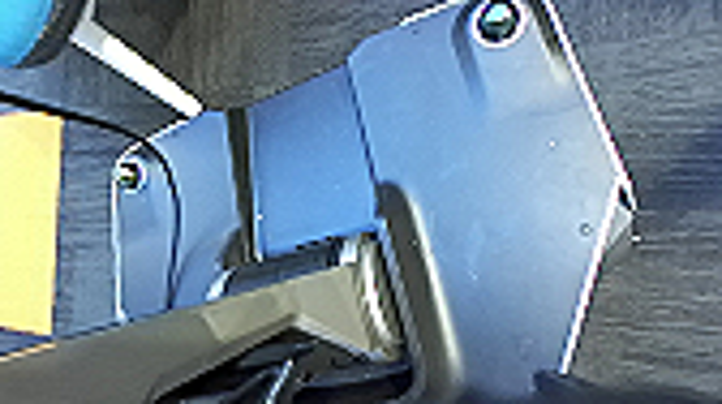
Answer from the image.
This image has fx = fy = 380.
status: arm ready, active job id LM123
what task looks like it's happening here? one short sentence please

it's not clear what the task is from this view.

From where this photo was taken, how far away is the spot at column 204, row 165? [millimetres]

540 mm

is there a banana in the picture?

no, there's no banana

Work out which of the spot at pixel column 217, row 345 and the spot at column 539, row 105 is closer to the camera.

the spot at pixel column 217, row 345

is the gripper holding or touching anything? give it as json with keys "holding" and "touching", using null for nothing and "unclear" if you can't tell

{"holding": "unclear", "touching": "unclear"}

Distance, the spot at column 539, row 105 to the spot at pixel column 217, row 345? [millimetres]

374 mm

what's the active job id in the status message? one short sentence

the active job id is LM123.

